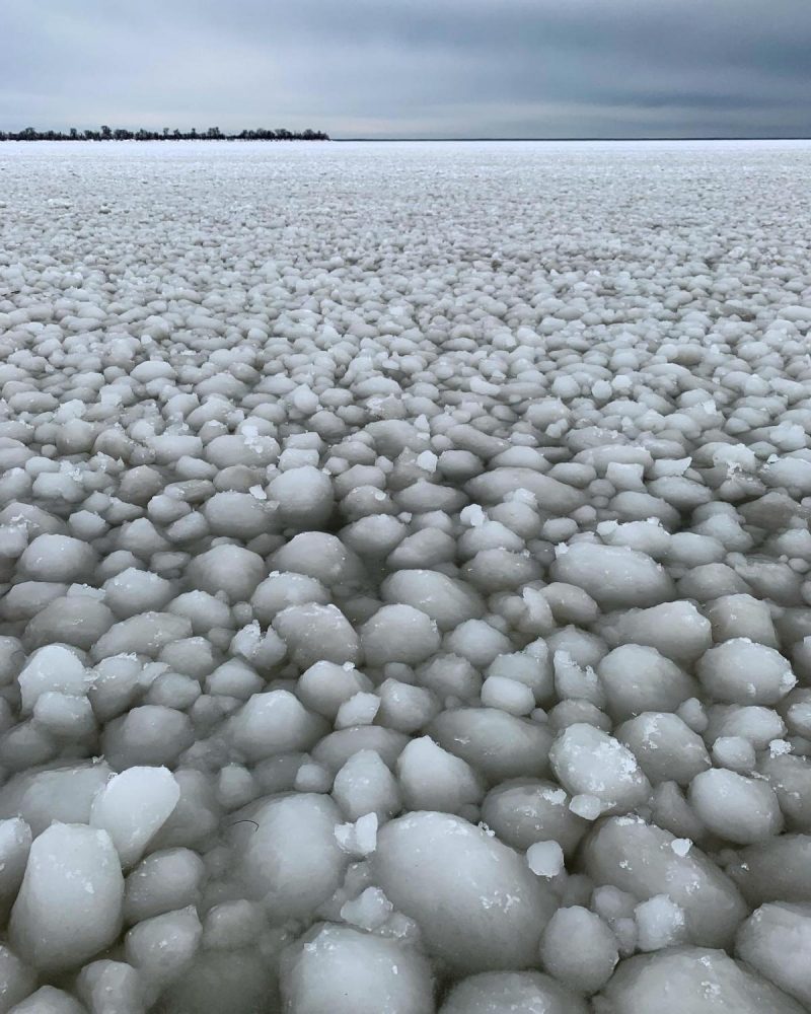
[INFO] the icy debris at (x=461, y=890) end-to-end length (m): 0.34
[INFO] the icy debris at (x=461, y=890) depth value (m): 1.82
